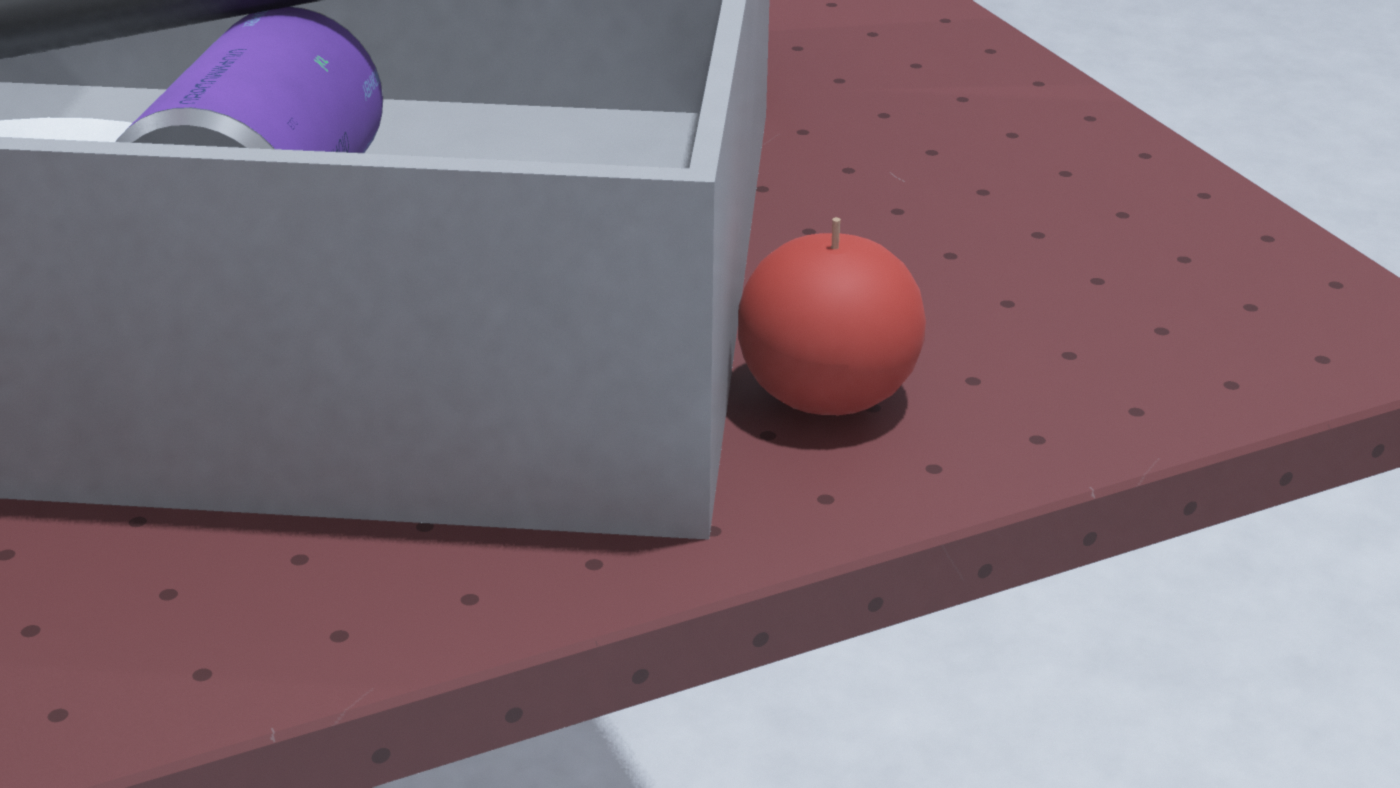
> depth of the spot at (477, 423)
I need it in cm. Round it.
The camera is 60 centimeters from the spot at (477, 423).
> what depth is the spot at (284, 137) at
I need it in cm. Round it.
Close to 66 centimeters.
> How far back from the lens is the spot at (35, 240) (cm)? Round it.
58 centimeters from the camera.
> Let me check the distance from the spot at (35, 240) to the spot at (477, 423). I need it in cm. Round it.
Close to 14 centimeters.
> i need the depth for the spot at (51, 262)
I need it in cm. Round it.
That's 58 centimeters.
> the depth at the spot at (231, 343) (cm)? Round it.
About 59 centimeters from the camera.
